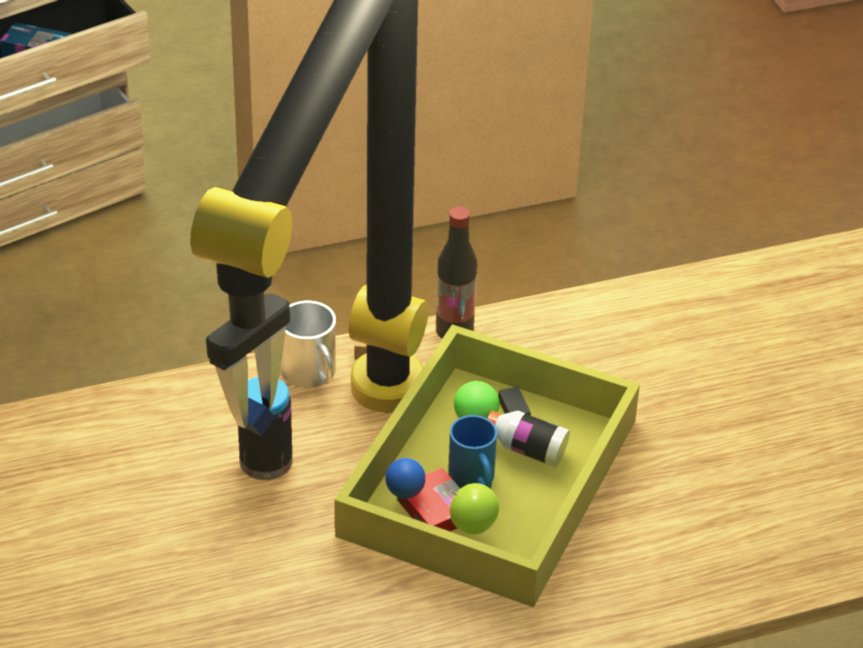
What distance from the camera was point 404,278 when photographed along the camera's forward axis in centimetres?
302.1

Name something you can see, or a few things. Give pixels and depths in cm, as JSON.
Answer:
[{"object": "cube", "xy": [258, 417], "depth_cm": 264.6}, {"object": "bottle", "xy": [457, 276], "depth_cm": 319.3}]

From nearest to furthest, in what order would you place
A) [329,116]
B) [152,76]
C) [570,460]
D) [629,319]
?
[329,116], [570,460], [629,319], [152,76]

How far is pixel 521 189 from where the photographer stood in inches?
180.60

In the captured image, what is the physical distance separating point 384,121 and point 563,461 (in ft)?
1.94

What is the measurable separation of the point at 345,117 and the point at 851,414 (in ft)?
4.87

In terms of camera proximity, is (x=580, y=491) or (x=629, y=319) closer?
(x=580, y=491)

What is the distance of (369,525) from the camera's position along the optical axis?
2925 millimetres

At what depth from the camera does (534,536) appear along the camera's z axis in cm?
297.9

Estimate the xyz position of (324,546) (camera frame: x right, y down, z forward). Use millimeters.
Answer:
(-148, 309, 2959)

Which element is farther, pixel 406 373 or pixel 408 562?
pixel 406 373

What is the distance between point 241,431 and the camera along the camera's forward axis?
3002mm

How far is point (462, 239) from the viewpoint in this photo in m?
3.17

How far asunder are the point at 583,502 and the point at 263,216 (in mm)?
769

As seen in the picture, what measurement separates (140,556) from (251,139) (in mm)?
1512

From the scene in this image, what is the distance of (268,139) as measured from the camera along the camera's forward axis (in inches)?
99.27

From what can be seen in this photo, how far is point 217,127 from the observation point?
4815mm

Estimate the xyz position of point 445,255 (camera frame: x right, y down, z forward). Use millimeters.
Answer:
(21, -103, 3188)
